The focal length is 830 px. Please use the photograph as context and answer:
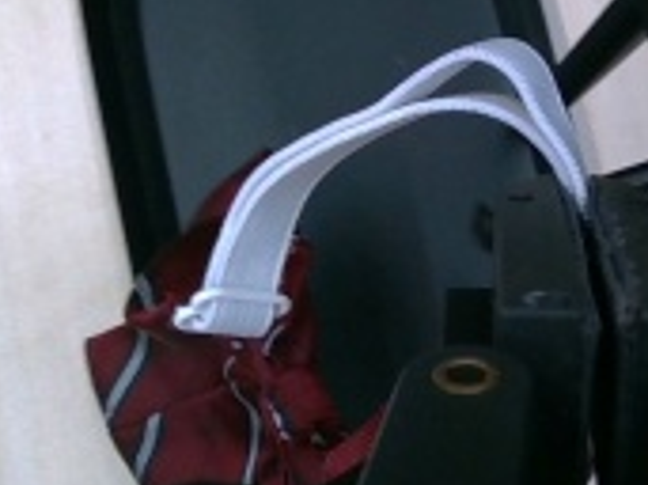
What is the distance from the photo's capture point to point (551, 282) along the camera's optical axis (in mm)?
79

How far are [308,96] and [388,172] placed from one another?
41 millimetres

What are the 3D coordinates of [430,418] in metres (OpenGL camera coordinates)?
(0.009, -0.014, -0.066)

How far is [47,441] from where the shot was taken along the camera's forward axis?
0.316 metres

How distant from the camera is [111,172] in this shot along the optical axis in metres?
0.315

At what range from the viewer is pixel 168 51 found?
0.317 m

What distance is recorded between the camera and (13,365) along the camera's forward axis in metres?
0.317

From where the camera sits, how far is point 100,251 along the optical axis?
0.318m

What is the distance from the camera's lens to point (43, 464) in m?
0.315

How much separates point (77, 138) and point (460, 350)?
0.884ft

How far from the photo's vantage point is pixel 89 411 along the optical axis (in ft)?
1.034

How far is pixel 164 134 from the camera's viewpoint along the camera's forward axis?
1.038 ft

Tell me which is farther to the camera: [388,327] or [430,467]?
[388,327]

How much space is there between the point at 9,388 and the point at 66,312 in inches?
1.23

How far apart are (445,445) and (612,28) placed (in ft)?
0.448

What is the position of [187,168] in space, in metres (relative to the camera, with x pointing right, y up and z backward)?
(-0.048, 0.028, -0.315)

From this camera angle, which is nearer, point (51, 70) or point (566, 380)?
point (566, 380)

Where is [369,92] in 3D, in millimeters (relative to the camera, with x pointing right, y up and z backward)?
(18, 57, -312)

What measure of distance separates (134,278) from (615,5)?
0.671ft

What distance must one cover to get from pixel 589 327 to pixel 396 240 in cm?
23.7
